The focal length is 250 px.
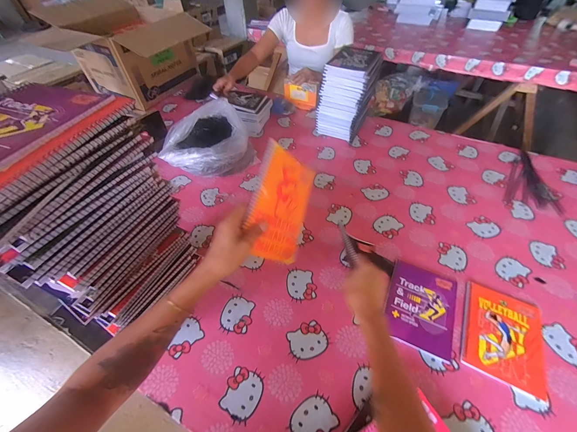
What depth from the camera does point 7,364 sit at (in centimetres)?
144.5

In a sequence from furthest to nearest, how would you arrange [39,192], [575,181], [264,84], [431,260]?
[264,84]
[575,181]
[431,260]
[39,192]

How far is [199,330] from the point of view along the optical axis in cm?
58.6

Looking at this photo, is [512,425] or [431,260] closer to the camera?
[512,425]

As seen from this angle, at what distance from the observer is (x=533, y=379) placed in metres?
0.508

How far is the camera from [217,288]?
649mm

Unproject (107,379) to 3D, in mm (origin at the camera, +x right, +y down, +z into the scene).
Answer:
(-239, 217, 334)

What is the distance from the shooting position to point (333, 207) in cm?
81.1

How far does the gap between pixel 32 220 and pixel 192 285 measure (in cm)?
20.3

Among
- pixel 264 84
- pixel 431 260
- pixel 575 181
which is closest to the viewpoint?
pixel 431 260

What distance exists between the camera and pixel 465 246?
71.5 centimetres

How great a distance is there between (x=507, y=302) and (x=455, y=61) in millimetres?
1756

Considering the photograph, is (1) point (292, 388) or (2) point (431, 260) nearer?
(1) point (292, 388)

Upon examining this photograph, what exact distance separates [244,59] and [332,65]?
1.760 feet

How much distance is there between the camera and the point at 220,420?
0.480 m

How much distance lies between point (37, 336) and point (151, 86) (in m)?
1.569

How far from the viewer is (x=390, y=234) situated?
2.436 feet

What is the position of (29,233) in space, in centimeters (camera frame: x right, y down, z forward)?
(-28.4, 1.9, 27.8)

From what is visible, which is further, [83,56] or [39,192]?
[83,56]

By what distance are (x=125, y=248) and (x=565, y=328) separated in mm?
934

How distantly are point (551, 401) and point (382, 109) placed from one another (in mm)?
2171

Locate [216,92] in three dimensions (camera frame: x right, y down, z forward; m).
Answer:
(-0.318, -0.550, 1.130)

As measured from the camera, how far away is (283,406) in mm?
493
